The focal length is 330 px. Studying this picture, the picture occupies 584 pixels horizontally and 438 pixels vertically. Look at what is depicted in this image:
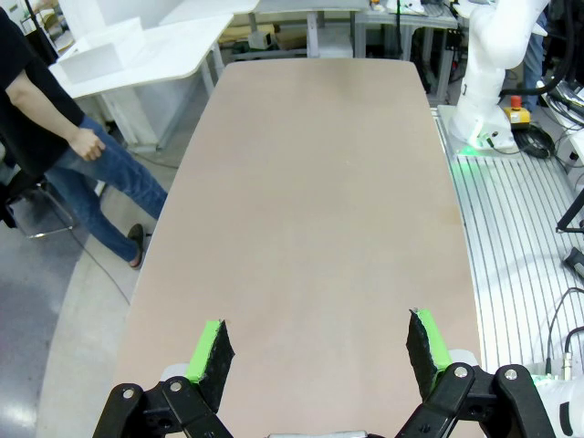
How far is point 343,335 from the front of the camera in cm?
48.7

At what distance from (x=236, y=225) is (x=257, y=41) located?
2596 mm

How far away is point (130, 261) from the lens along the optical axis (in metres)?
1.572

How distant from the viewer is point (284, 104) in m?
0.834

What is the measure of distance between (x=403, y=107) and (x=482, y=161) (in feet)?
0.986

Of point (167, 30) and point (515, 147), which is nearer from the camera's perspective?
point (515, 147)

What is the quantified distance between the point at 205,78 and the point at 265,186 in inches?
37.72

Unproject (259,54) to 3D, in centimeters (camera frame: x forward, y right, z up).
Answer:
(264.0, -29.4, 149.9)

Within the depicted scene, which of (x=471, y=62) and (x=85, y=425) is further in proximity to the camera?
(x=85, y=425)

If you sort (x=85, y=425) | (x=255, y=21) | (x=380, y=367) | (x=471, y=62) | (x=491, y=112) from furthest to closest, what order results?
(x=255, y=21), (x=85, y=425), (x=491, y=112), (x=471, y=62), (x=380, y=367)

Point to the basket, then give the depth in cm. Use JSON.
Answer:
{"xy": [101, 59], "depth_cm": 108.3}

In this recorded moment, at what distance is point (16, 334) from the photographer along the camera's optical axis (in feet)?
4.738

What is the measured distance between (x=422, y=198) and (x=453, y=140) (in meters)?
0.422

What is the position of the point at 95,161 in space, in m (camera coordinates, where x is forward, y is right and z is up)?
(1.024, -0.706, 0.225)

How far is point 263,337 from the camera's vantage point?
49.6cm

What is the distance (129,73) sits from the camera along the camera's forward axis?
110.9 cm

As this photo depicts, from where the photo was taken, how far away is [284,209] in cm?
63.5

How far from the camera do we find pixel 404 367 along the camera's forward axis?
17.55 inches
